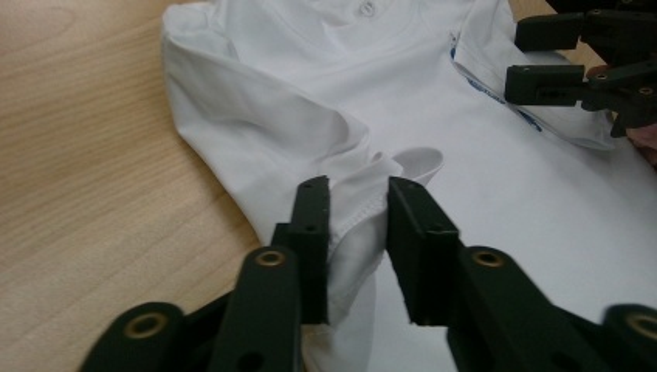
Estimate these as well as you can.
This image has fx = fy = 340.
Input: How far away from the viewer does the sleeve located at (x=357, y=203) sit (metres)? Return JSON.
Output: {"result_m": 0.098}
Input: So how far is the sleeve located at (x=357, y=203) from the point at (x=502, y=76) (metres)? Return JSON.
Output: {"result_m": 0.188}
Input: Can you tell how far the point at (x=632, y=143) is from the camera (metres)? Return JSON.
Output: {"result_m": 0.255}
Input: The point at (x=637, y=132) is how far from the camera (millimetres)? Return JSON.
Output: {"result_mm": 224}
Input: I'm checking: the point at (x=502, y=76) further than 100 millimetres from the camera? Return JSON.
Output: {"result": true}
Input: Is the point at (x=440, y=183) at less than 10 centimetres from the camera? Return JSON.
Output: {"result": false}
